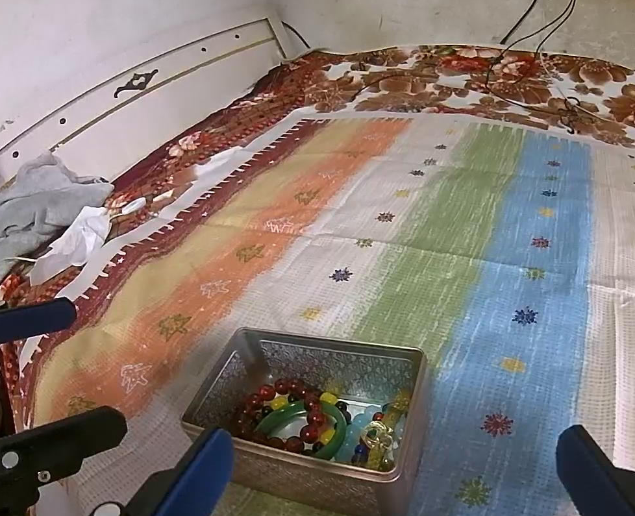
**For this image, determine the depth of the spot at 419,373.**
Estimated at 225 mm.

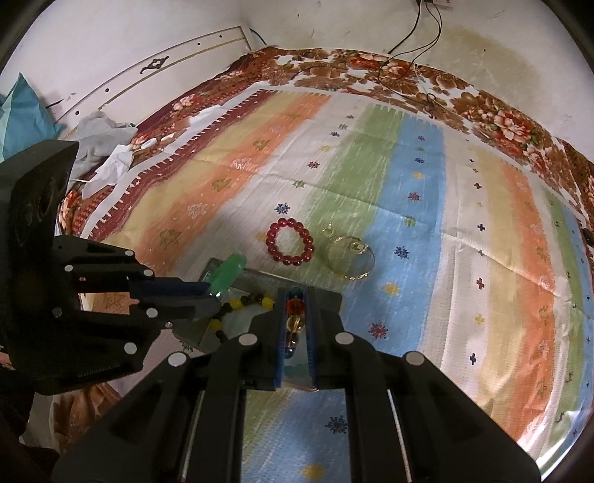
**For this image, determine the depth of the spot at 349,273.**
Estimated at 289 mm.

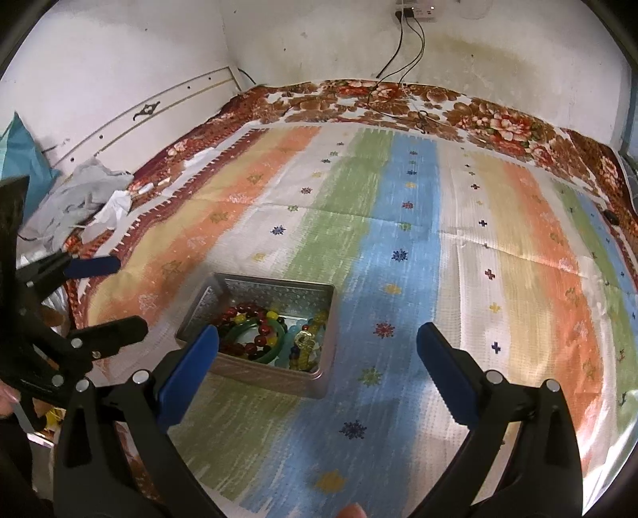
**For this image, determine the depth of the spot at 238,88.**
Estimated at 1073 mm.

